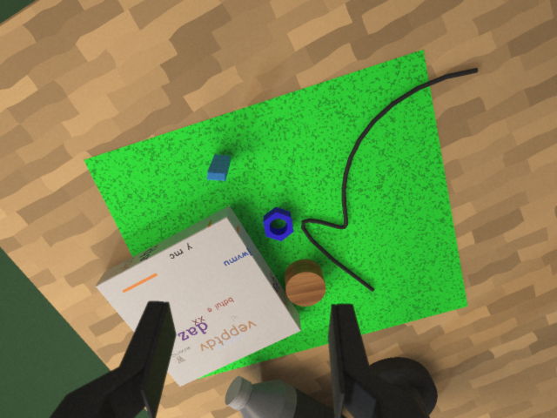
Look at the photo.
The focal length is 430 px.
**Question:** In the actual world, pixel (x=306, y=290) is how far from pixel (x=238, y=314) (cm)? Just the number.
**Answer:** 7

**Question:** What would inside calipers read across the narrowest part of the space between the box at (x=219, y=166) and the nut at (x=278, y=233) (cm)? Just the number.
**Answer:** 6

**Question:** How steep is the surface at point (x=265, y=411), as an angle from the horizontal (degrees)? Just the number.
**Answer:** 46

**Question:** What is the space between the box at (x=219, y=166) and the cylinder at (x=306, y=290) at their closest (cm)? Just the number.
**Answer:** 12

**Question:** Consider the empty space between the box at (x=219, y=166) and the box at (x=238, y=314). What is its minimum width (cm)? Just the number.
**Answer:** 4

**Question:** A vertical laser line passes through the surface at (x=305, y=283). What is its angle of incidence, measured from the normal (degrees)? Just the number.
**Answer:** 0

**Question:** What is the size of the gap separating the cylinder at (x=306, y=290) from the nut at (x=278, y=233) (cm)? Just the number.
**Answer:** 3

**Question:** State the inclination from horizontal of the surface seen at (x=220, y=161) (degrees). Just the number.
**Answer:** 90

